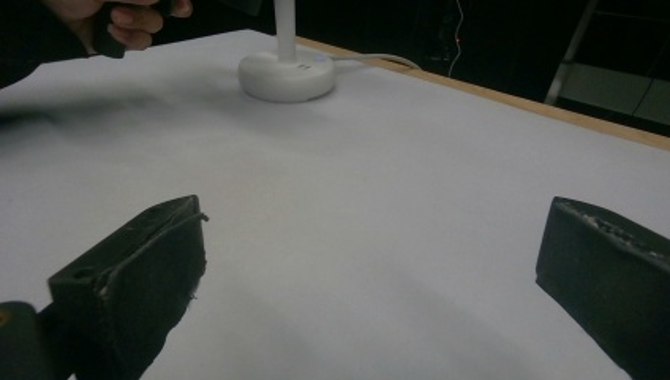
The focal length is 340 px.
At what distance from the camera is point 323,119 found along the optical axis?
358 mm

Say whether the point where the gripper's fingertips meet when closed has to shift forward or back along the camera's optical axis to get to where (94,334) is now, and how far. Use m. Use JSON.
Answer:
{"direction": "back", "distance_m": 0.056}

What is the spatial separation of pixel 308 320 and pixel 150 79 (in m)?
0.392

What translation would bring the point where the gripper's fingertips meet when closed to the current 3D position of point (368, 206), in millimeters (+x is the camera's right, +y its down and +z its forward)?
(16, 6, 133)

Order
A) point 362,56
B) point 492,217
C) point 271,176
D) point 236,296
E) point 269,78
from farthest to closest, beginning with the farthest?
point 362,56, point 269,78, point 271,176, point 492,217, point 236,296

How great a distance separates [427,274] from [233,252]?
0.115 metres

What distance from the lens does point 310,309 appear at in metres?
0.177

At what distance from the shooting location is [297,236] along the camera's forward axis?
21.9cm

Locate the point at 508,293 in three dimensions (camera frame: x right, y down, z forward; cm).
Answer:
(9.6, 5.8, 19.0)

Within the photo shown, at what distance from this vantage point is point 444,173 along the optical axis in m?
0.285

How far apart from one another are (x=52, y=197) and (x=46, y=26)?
0.494ft

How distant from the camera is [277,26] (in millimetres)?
384

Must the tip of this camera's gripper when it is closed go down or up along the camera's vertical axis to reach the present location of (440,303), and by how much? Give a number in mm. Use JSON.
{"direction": "down", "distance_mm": 54}

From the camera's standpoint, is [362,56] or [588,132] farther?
[362,56]

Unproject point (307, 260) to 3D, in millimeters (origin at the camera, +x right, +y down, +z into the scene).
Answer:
(-16, 42, 204)

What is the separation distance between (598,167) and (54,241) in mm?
417

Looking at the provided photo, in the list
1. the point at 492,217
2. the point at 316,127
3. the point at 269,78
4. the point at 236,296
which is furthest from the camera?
the point at 269,78

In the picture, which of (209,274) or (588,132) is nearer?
(209,274)

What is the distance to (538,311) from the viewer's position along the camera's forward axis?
0.181 meters

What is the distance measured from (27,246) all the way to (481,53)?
1.101 meters

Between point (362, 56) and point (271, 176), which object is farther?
point (362, 56)

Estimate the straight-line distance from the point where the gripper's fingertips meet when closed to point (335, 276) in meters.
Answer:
0.094

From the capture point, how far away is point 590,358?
0.161 meters

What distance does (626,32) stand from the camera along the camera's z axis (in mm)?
872

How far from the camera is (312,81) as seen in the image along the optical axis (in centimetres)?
38.1

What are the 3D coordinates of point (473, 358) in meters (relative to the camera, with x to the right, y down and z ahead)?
(0.065, 0.078, 0.159)

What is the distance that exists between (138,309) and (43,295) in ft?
0.543
